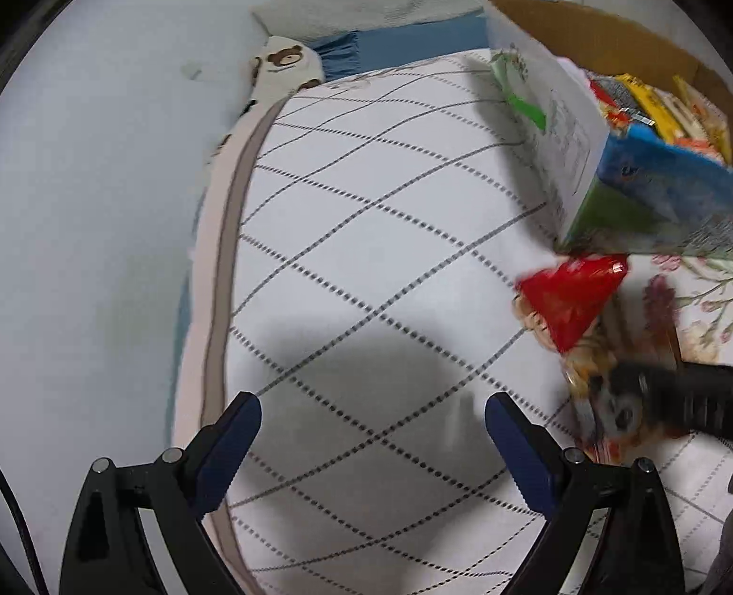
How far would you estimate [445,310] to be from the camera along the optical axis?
14.9 centimetres

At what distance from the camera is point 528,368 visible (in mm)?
139

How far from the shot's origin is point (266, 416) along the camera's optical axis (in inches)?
5.95

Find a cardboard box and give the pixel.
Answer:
(620, 146)

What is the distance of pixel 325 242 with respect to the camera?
0.549 ft

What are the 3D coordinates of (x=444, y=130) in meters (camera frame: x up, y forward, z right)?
(0.121, 0.180, 0.055)

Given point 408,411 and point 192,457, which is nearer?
point 192,457

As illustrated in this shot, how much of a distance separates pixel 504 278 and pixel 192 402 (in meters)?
0.21

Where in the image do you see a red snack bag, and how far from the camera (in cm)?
(571, 297), 12.8 cm

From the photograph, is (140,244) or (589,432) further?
(140,244)

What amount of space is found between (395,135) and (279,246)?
113 millimetres

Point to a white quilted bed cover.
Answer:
[369,226]

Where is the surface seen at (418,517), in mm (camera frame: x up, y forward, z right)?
(-121, 126, 28)

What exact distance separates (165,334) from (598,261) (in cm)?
79.4

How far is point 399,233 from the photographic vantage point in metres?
0.16

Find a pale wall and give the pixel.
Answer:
[85,203]

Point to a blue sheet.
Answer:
(417, 42)

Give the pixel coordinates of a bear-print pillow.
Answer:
[284,66]

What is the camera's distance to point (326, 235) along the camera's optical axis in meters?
0.17

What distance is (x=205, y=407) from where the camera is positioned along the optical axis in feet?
0.53

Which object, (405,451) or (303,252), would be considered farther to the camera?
(303,252)

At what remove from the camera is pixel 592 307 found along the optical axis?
122 millimetres

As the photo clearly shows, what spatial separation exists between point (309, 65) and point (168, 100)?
58.7cm
